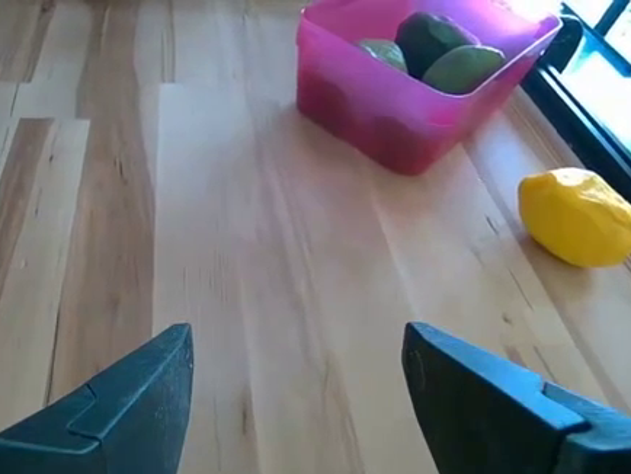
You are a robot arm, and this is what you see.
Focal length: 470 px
<question>What's the range from the camera to the lemon located at x=585, y=224? In mm, please. A rough figure will do. Number only.</question>
<answer>262</answer>
<question>If you measured the lemon located at x=585, y=224 with a tape, what would you get along its longest side? In mm, please. A rough figure will do. Number only.</question>
<answer>67</answer>
